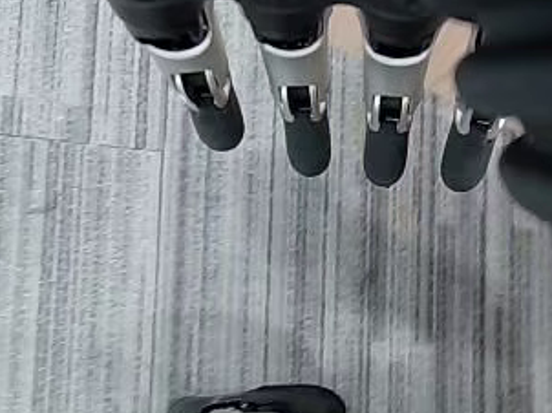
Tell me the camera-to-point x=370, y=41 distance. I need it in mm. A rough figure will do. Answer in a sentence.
Point x=370, y=41 sits about 145 mm away.
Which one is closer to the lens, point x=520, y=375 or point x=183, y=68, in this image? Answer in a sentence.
Point x=183, y=68 is nearer.
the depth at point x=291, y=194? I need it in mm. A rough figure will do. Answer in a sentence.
It's roughly 648 mm from the lens.
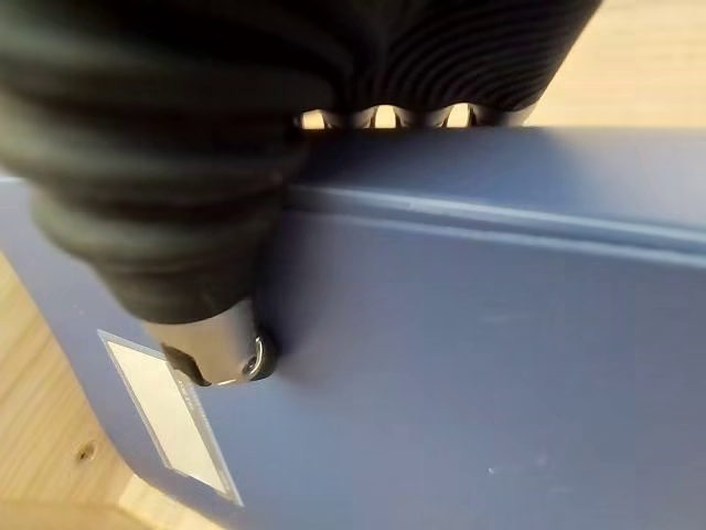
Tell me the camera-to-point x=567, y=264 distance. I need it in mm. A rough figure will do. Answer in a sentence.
Point x=567, y=264 sits about 65 mm away.
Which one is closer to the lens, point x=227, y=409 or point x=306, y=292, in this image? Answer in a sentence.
Point x=306, y=292 is nearer.
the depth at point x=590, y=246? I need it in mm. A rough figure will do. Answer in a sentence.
It's roughly 62 mm from the lens.
